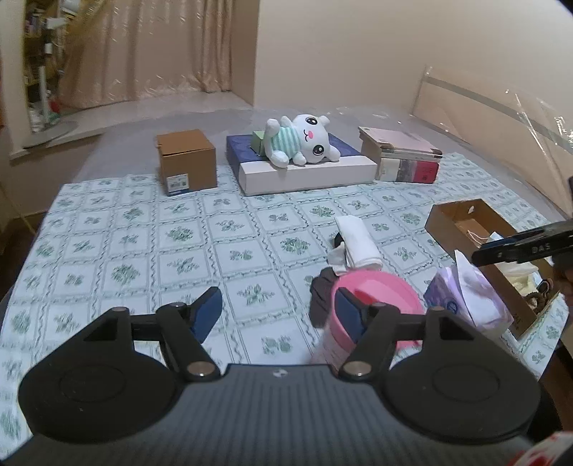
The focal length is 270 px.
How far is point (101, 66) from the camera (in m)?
1.379
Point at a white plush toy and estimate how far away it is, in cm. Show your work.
Pixel: (301, 139)
Edge pixels: (263, 144), (328, 136)
Size in the image = sqrt((328 - 263)**2 + (144 - 136)**2) = 65 px
Real size ~ 15.5 cm
Distance = focal length * real size / size in the image = 270 * 15.5 / 65 = 64.4 cm
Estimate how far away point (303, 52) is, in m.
1.231
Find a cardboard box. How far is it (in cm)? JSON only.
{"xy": [188, 164], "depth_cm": 55.8}
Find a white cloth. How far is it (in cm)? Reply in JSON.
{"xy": [357, 253], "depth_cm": 39.9}
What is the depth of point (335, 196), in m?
0.624
